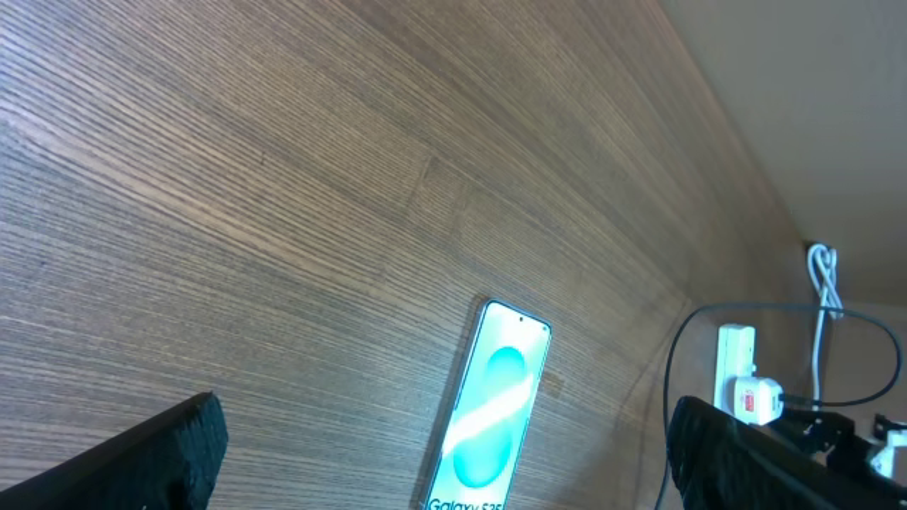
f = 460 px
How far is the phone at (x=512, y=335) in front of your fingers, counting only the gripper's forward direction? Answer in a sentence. In the gripper's forward direction, the gap from the tips to the phone at (x=512, y=335) measures 19 centimeters.
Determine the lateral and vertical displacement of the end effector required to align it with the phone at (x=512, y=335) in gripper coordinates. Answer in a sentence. Move the gripper 4 centimeters to the right and 12 centimeters down.
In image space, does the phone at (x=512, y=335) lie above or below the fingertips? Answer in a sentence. In the 2D image, the phone at (x=512, y=335) is above the fingertips.
